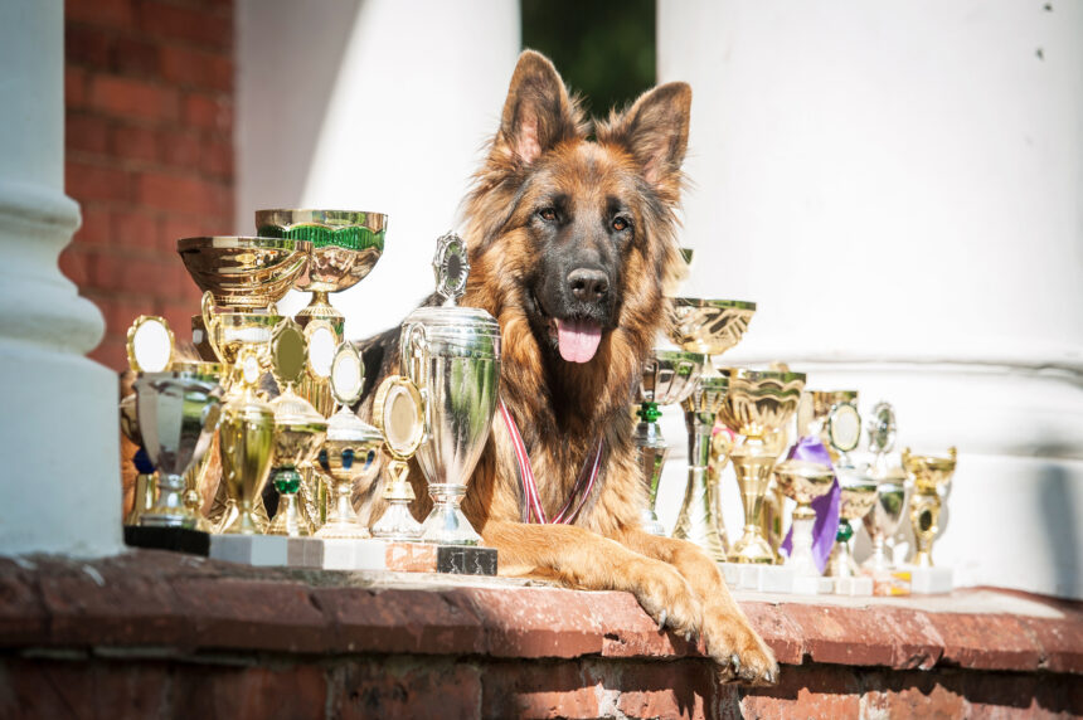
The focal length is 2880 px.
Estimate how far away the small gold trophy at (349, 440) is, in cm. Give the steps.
Opposite edges: (353, 344), (327, 539)
Real size ≈ 39.8 cm
Size in the image = √((353 - 327)² + (539 - 344)²) = 197 px
Distance from the camera = focal length × real size / size in the image = 2880 × 39.8 / 197 = 581.8 cm
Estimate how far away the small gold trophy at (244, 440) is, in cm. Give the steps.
Opposite edges: (246, 348), (246, 534)
Real size ≈ 34.5 cm
Size in the image = 534 - 348 = 186 px
Distance from the camera = focal length × real size / size in the image = 2880 × 34.5 / 186 = 534.2 cm
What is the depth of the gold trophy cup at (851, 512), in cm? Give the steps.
Opposite edges: (858, 471), (846, 579)
Real size ≈ 32.4 cm
Size in the image = √((858 - 846)² + (579 - 471)²) = 109 px
Distance from the camera = focal length × real size / size in the image = 2880 × 32.4 / 109 = 856.1 cm
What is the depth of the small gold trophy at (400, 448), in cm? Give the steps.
Opposite edges: (399, 374), (397, 540)
Real size ≈ 34.5 cm
Size in the image = √((399 - 397)² + (540 - 374)²) = 166 px
Distance from the camera = focal length × real size / size in the image = 2880 × 34.5 / 166 = 598.6 cm
